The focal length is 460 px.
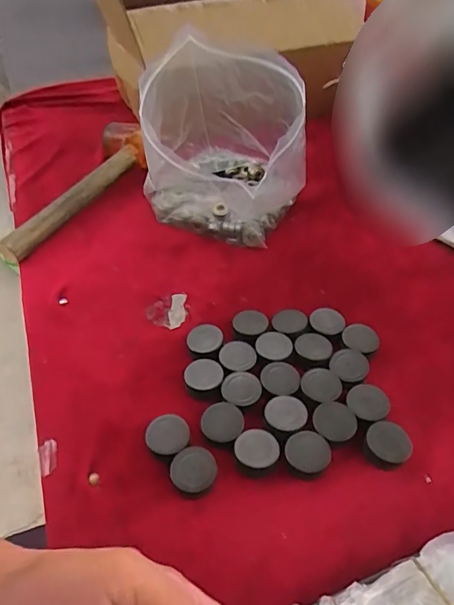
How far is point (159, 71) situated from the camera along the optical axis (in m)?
0.46

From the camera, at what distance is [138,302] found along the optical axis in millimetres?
462

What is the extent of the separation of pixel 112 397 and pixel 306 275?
0.794 feet

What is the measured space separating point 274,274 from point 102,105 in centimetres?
55.8

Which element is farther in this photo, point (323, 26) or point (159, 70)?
point (323, 26)

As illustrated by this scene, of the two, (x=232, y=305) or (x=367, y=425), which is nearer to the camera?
(x=367, y=425)

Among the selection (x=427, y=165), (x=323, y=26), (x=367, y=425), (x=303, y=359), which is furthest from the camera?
(x=323, y=26)

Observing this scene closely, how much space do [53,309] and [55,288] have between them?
0.104ft

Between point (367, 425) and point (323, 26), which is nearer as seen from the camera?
point (367, 425)

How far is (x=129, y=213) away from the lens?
578 mm

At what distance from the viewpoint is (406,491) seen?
0.32 metres

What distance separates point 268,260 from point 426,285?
16.8 centimetres

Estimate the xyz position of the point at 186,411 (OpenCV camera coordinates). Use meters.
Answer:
(-0.032, 0.085, 0.358)

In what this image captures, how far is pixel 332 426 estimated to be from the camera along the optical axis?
0.35 meters

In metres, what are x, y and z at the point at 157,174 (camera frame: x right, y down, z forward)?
(-0.076, -0.142, 0.504)

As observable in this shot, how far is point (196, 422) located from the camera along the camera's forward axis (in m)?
0.35

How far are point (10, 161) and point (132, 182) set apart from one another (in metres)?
0.26

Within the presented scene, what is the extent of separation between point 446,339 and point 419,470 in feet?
0.54

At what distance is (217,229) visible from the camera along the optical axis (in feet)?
1.73

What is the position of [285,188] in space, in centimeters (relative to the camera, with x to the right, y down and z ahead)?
(6.7, -13.1, 52.6)

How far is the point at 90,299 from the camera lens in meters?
0.47

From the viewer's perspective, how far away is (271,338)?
0.41 meters

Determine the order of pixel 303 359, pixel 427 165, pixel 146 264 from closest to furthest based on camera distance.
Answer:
pixel 303 359 < pixel 146 264 < pixel 427 165
